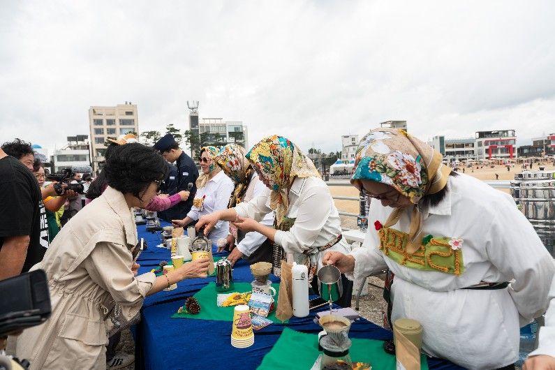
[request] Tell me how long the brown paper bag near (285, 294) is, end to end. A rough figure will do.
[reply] ~24 centimetres
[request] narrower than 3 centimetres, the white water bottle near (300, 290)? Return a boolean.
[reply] false
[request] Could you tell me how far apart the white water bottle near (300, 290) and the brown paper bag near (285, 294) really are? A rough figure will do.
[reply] ~7 centimetres
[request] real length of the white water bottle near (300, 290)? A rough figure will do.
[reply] ~21 centimetres
